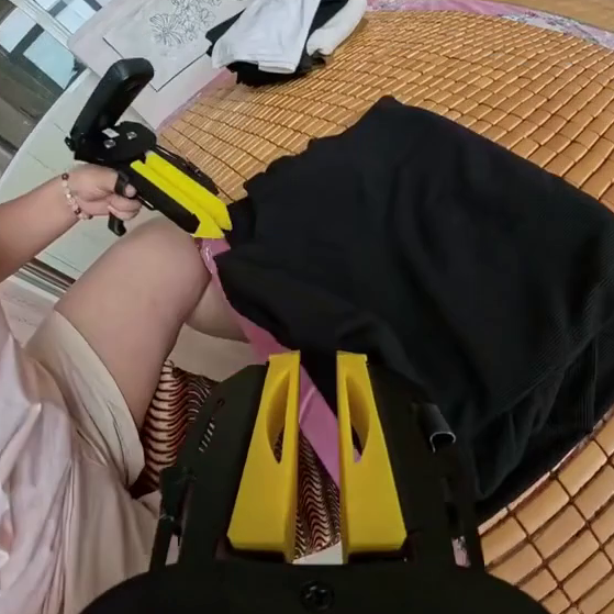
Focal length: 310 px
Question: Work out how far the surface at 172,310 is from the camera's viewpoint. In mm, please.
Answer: about 418mm

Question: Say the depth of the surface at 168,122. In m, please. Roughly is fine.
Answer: about 0.95m

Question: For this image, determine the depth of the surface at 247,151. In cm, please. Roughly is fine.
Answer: about 51cm

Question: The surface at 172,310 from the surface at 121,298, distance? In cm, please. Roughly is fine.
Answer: about 8cm

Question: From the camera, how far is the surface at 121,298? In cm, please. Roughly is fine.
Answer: about 36cm

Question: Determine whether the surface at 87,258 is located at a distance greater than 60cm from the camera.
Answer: yep

